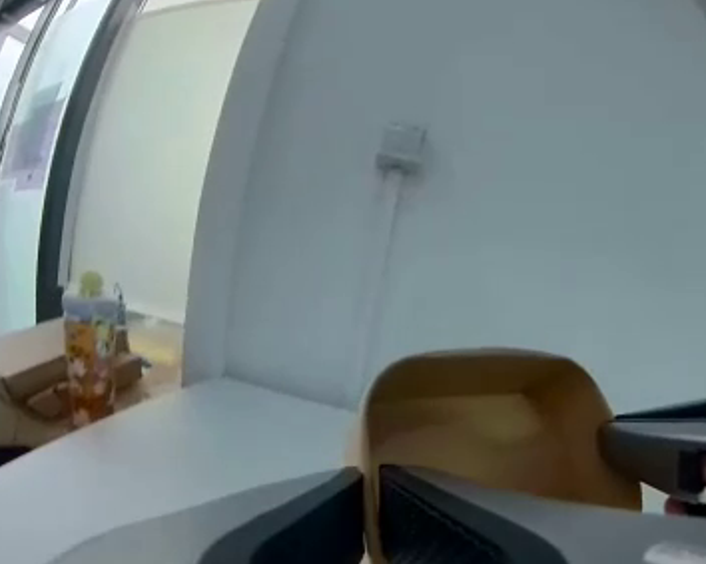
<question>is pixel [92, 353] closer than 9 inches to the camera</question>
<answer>No.</answer>
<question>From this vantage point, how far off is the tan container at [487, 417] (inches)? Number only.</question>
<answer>5.9</answer>
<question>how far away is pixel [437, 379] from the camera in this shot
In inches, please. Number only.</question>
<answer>5.7</answer>
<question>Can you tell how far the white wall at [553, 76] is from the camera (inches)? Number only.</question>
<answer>20.7</answer>
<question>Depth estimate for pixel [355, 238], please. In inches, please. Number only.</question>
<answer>22.4</answer>
